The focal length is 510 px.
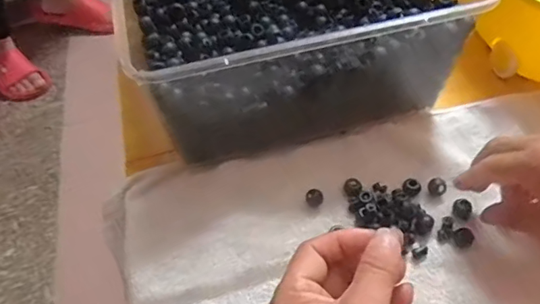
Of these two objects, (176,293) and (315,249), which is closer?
(315,249)

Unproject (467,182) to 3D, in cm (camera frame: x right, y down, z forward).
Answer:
(15.5, 2.4, 40.1)

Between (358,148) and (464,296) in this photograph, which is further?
(358,148)

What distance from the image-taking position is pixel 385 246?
301 millimetres

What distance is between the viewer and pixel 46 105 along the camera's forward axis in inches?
50.52

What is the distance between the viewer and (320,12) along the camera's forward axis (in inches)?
20.64

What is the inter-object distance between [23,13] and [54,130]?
16.79 inches

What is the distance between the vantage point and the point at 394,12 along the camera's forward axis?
463mm

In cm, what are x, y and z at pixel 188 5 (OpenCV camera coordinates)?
(-7.9, -14.3, 49.9)

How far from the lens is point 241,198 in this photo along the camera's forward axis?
45.3cm

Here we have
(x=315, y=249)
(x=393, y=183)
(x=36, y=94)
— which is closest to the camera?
(x=315, y=249)

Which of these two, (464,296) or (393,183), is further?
(393,183)

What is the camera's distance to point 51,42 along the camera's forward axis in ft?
4.88

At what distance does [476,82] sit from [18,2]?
51.54 inches

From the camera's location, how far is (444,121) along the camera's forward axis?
50.2 centimetres

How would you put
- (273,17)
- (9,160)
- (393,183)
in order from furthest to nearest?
1. (9,160)
2. (273,17)
3. (393,183)

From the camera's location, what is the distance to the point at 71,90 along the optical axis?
1287 mm

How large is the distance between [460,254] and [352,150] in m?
0.13

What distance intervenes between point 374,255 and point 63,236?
2.850 feet

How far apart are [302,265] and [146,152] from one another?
0.26 m

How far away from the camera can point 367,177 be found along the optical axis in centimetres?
46.4

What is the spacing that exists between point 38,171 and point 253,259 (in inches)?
35.22

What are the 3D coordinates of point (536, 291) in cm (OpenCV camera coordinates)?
(20.0, 10.5, 38.4)
